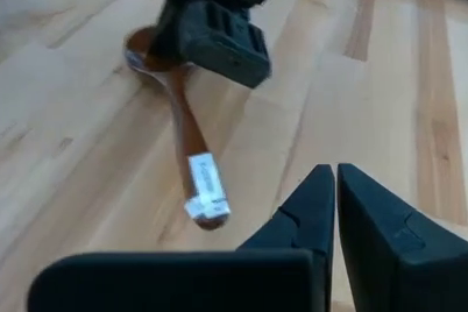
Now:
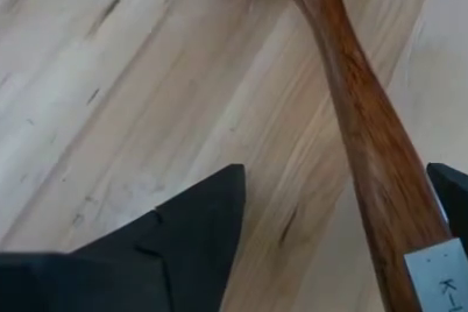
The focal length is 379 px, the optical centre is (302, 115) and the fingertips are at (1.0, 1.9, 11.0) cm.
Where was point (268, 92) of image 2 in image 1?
[153, 171]
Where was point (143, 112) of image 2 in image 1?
[83, 189]
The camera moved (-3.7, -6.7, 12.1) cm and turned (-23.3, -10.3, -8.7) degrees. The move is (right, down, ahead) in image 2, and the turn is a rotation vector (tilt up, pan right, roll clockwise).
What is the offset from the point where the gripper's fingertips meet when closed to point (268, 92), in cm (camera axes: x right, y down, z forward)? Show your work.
Same point in image 1: (153, 171)
Lens distortion: small
Corrected for the turn = (153, 171) rotated by (23.3, 10.3, 8.7) degrees = (229, -3)
Parallax in y = -3 - 92 = -95 px
Pixels from centre = -3 - 115 = -118 px
Depth = (focal length · move down - pixels from centre · move ahead) / parallax = (379 · (-6.7) - (-118) · 12.1) / (-95) = (-2539.3 - (-1427.8)) / (-95) = -1111.5 / (-95) = 11.7 cm
Right of the camera = (x - centre x) · depth / focal length = (268 - 302) · 11.7 / 379 = -1.0 cm
Down from the camera = (y - centre y) · depth / focal length = (92 - 115) · 11.7 / 379 = -0.7 cm
Offset = (right, down, depth) - fingertips = (-1.0, -0.7, 11.7) - (1.0, 1.9, 11.0) = (-2.0, -2.6, 0.7) cm
Between the fingers? no
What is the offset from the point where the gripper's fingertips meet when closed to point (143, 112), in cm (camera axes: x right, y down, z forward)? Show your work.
Same point in image 1: (83, 189)
Lens distortion: small
Corrected for the turn = (83, 189) rotated by (23.3, 10.3, 8.7) degrees = (167, 6)
Parallax in y = 6 - 112 = -106 px
Pixels from centre = 6 - 115 = -109 px
Depth = (focal length · move down - pixels from centre · move ahead) / parallax = (379 · (-6.7) - (-109) · 12.1) / (-106) = (-2539.3 - (-1318.9)) / (-106) = -1220.4 / (-106) = 11.5 cm
Right of the camera = (x - centre x) · depth / focal length = (143 - 302) · 11.5 / 379 = -4.8 cm
Down from the camera = (y - centre y) · depth / focal length = (112 - 115) · 11.5 / 379 = -0.1 cm
Offset = (right, down, depth) - fingertips = (-4.8, -0.1, 11.5) - (1.0, 1.9, 11.0) = (-5.8, -2.0, 0.5) cm
Between the fingers? no
